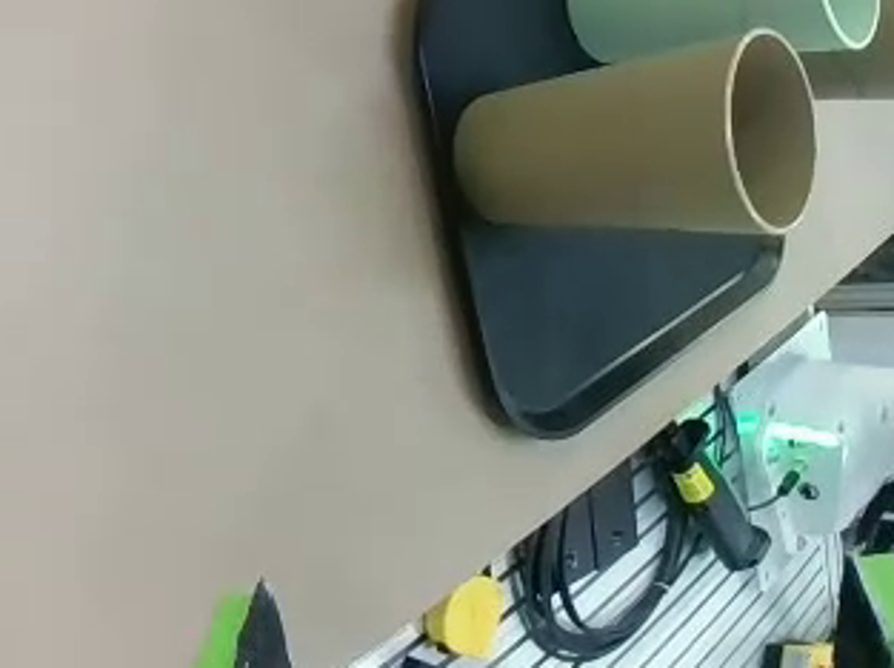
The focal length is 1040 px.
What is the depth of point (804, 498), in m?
1.036
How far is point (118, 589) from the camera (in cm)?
35.6
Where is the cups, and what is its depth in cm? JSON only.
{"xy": [646, 135], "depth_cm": 41.8}
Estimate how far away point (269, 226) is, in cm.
42.1
